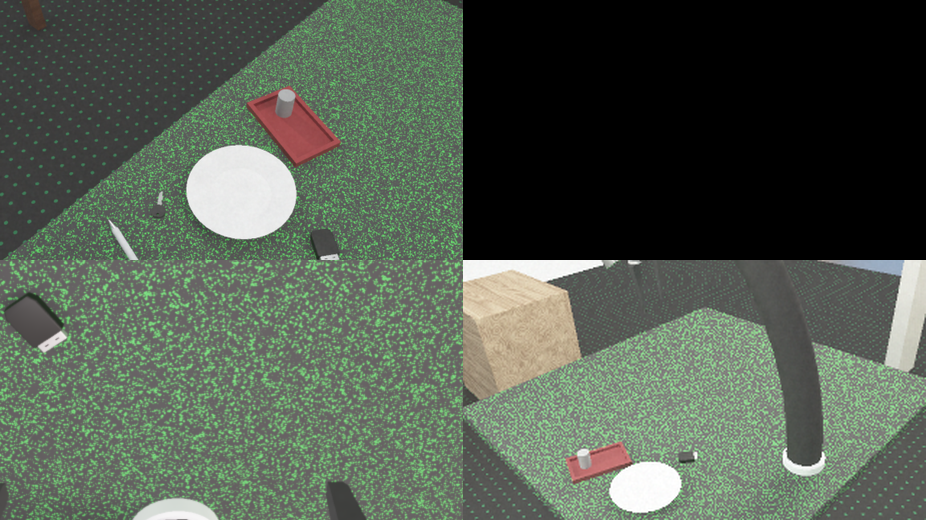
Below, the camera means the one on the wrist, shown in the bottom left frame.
lateral offset of the plug at (35,322) from the gripper fingers in cm? Format: JSON Use signs: + is right.
=> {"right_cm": -12.5}
Looking down the gripper's axis, how far ahead of the tips is the plug at (35,322) in cm? Format: JSON
=> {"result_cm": 29.6}
